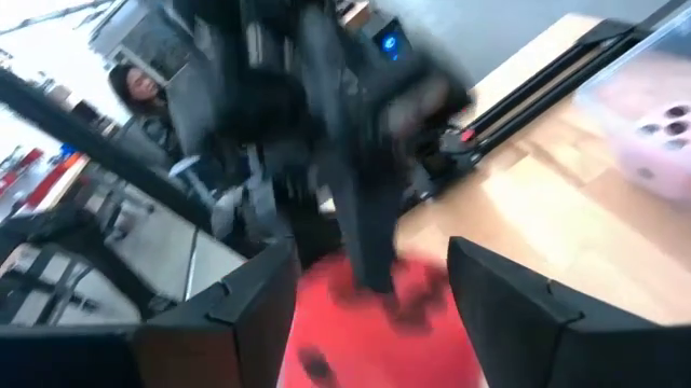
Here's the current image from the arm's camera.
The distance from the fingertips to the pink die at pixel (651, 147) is 16 in.
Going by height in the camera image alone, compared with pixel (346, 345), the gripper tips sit higher.
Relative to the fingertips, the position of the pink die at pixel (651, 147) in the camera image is higher.
